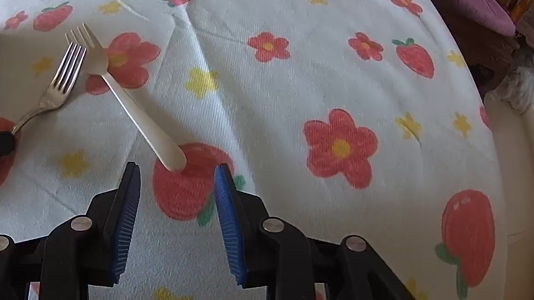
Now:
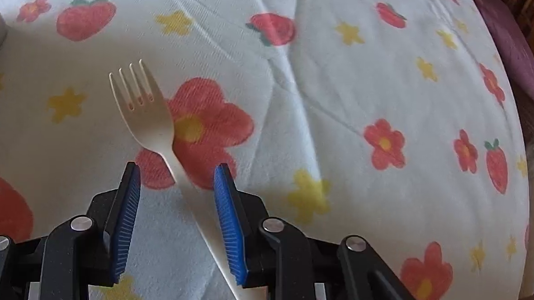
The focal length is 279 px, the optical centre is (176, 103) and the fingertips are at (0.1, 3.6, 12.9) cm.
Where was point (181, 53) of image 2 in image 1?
[114, 23]
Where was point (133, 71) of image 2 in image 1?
[80, 31]
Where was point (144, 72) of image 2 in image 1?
[87, 31]
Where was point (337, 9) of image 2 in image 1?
out of view
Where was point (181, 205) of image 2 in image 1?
[114, 100]
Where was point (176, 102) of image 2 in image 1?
[110, 48]
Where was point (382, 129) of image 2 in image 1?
[265, 38]
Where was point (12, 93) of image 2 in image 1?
[5, 69]
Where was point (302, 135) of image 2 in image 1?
[194, 49]
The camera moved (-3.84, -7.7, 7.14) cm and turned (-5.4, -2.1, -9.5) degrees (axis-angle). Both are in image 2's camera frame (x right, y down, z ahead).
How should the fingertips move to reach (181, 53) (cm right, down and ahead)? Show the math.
Same point in image 1: (114, 23)
Lens distortion: too large to triangulate
Depth ≈ 17.8 cm
Right of the camera = (x - centre x) * depth / focal length = (181 - 176) * 17.8 / 279 = 0.3 cm
Down from the camera = (y - centre y) * depth / focal length = (53 - 103) * 17.8 / 279 = -3.2 cm
From the fingertips = (right, down, depth) - fingertips = (0.3, -3.2, 17.8) - (0.1, 3.6, 12.9) = (0.2, -6.8, 4.9) cm
Would closing now pinch that exact spot? no
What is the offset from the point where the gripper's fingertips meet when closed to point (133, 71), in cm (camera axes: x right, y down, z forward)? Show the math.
Same point in image 1: (80, 31)
Lens distortion: too large to triangulate
Depth ≈ 16.3 cm
Right of the camera = (x - centre x) * depth / focal length = (133 - 176) * 16.3 / 279 = -2.5 cm
Down from the camera = (y - centre y) * depth / focal length = (71 - 103) * 16.3 / 279 = -1.9 cm
From the fingertips = (right, down, depth) - fingertips = (-2.5, -1.9, 16.3) - (0.1, 3.6, 12.9) = (-2.6, -5.5, 3.4) cm
Would closing now pinch that exact spot? no
